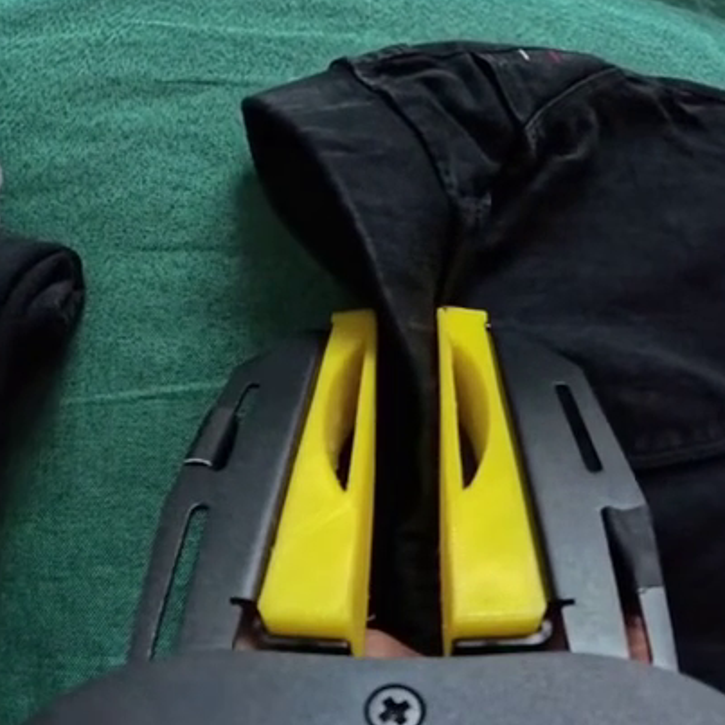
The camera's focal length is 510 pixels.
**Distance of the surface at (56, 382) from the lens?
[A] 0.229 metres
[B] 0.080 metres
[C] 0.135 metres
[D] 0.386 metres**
A

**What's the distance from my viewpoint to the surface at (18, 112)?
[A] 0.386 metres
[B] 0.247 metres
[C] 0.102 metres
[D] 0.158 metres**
B

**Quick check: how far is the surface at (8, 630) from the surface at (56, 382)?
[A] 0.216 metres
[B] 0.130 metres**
B

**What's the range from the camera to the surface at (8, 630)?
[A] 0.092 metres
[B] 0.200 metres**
B

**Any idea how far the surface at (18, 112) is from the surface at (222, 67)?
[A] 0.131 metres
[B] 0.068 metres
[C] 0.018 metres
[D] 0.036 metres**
A

